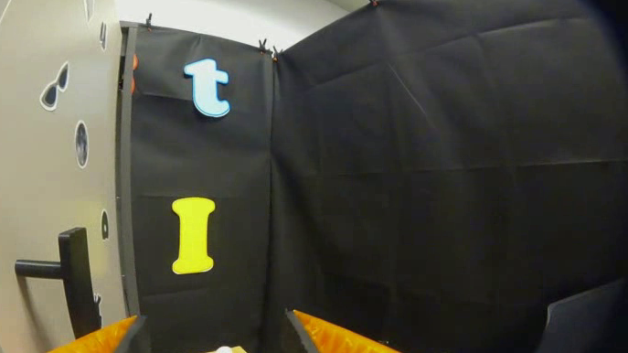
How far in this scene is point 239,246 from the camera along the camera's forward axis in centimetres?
106.6

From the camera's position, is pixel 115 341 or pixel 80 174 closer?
pixel 115 341

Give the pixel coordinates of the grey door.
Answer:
(33,179)

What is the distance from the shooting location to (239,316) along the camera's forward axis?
3.434ft

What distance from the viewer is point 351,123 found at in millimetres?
950

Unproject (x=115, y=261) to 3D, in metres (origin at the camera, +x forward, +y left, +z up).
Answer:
(0.321, 0.266, -0.137)

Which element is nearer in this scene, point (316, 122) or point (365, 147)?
point (365, 147)

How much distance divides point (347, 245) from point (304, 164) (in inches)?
14.68

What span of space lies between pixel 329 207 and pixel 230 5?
1.138m

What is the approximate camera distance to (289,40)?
1.394 meters

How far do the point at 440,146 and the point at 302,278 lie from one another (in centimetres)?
72.1

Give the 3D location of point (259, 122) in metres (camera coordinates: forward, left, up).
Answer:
(1.180, 0.218, 0.256)

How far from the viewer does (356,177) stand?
0.926 metres

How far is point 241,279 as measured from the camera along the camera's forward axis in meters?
1.066

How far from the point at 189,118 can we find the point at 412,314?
102.1 cm

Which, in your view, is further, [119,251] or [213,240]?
[213,240]

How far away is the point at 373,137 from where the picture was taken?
2.903 ft

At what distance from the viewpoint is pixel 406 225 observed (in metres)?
0.782
